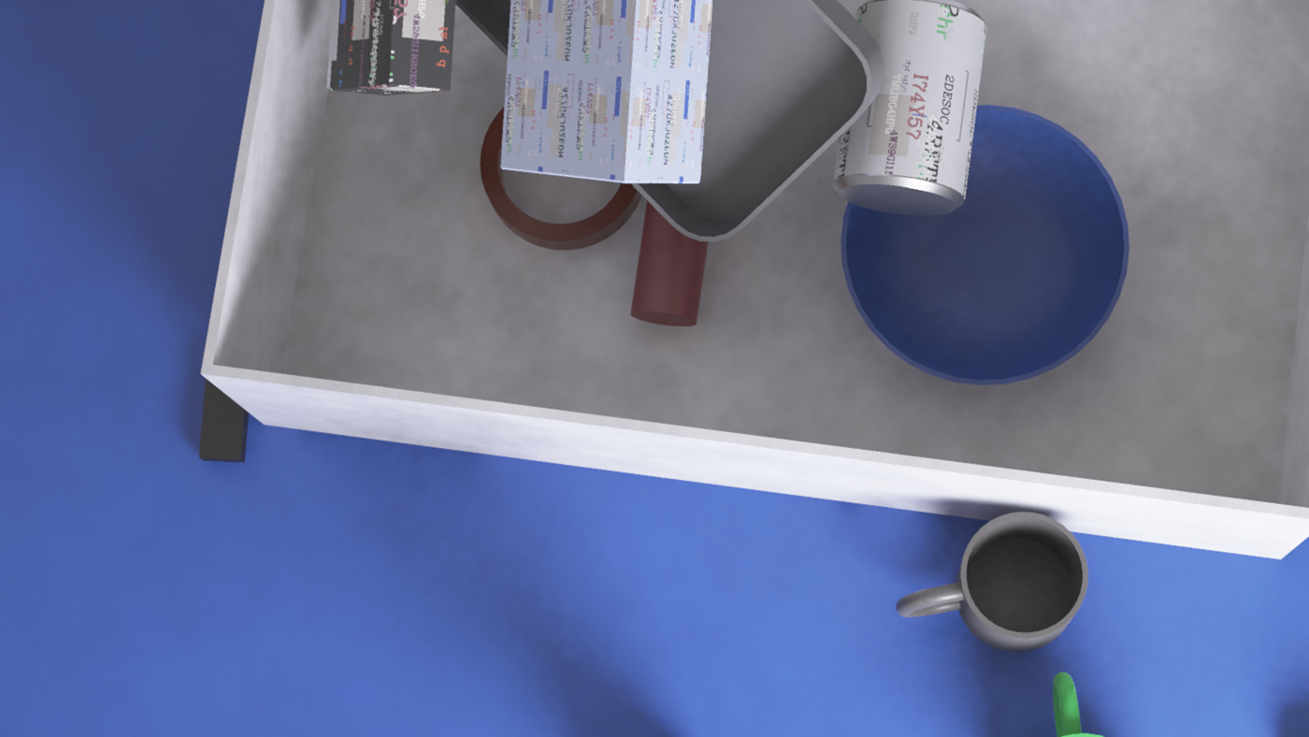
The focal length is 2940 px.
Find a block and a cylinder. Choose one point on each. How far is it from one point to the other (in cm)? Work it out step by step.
Block: pixel (222, 427), depth ≈ 173.8 cm
Cylinder: pixel (668, 274), depth ≈ 170.5 cm
Difference across the image ≈ 27.8 cm
Depth difference = 173.8 − 170.5 = 3.3 cm
Straight-line distance = √(difference across the image² + depth difference²) = √(27.8² + 3.3²) = 28.0 cm
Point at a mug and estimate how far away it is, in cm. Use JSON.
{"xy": [1012, 584], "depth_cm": 169.7}
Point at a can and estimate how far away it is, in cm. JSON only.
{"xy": [915, 109], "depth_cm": 162.0}
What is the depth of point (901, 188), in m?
1.621
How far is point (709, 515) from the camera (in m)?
1.721
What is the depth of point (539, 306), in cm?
174.7
